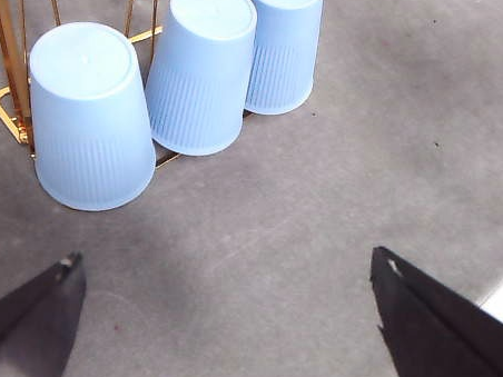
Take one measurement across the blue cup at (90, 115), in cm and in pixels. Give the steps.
Real span ≈ 6.8 cm
Edge pixels: (32, 119), (147, 112)
Apparent span = √((147 − 32)² + (119 − 112)²) = 115 px
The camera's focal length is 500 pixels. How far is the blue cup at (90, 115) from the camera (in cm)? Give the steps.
Depth = focal length × real span ÷ apparent span = 500 × 6.8 ÷ 115 = 29.6 cm
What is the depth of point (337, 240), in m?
0.423
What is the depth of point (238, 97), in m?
0.363
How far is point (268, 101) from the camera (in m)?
0.411
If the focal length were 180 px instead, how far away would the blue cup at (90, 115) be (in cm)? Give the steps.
Depth = focal length × real span ÷ apparent span = 180 × 6.8 ÷ 115 = 10.6 cm
